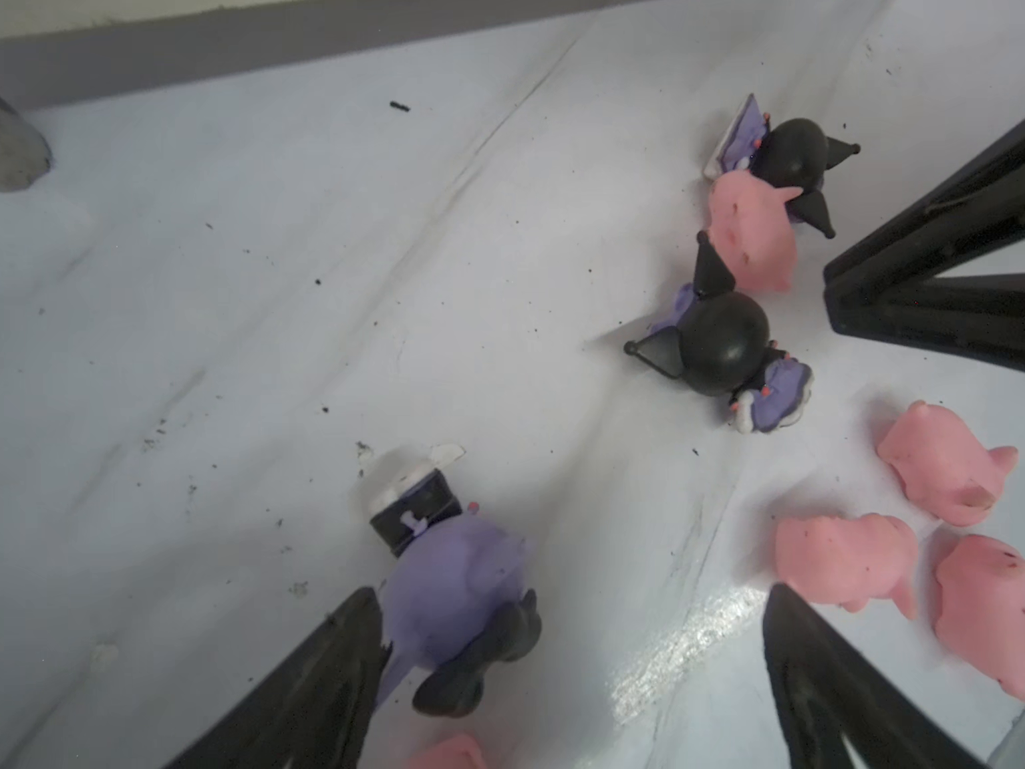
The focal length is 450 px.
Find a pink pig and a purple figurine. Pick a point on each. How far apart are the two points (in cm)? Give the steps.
Pink pig: pixel (1002, 603), depth ≈ 15.6 cm
Purple figurine: pixel (458, 608), depth ≈ 10.7 cm
Difference in the image plane ≈ 17.8 cm
Depth difference = 15.6 - 10.7 = 4.9 cm
Total distance = √(difference in the image plane² + depth difference²) = √(17.8² + 4.9²) = 18.5 cm
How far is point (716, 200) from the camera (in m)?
0.189
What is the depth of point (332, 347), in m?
0.151
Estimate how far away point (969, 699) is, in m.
0.168
